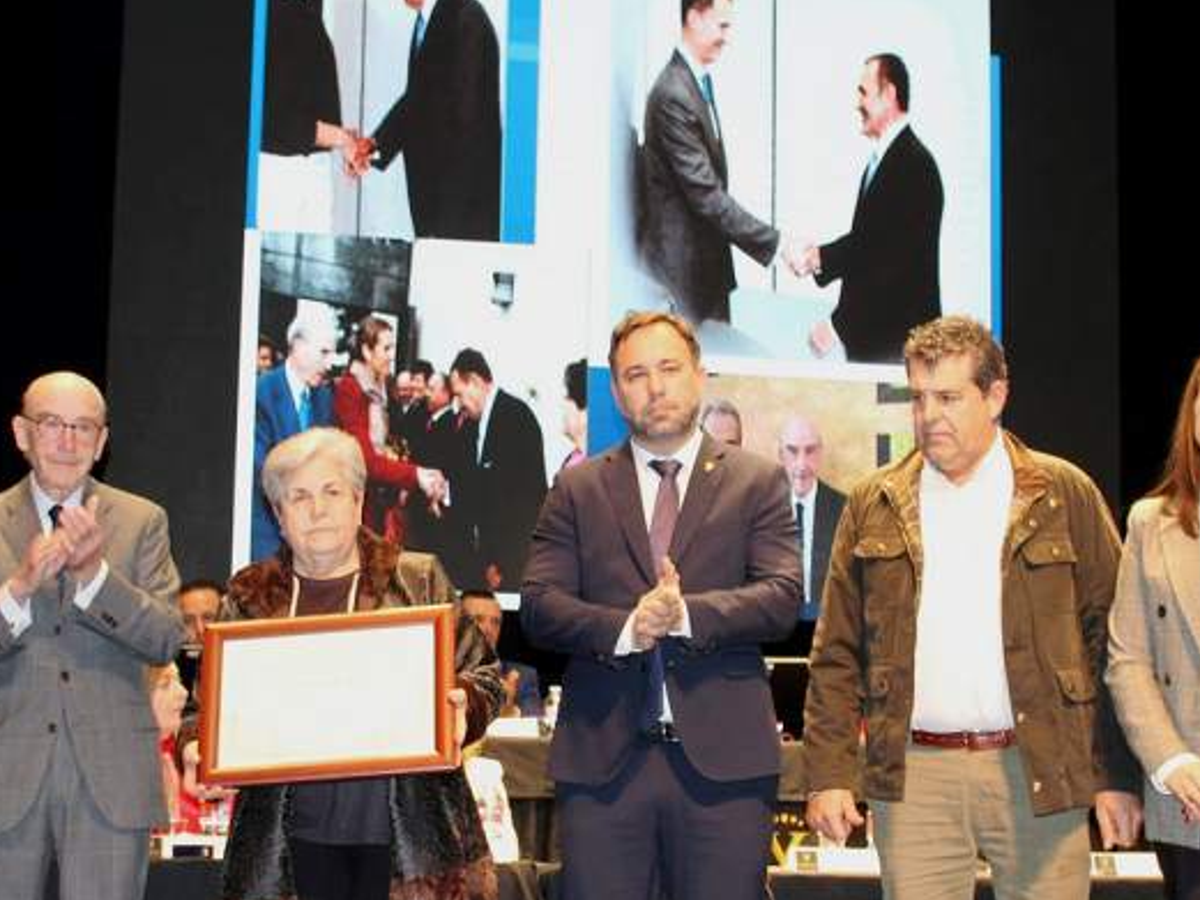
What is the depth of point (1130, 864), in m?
4.48
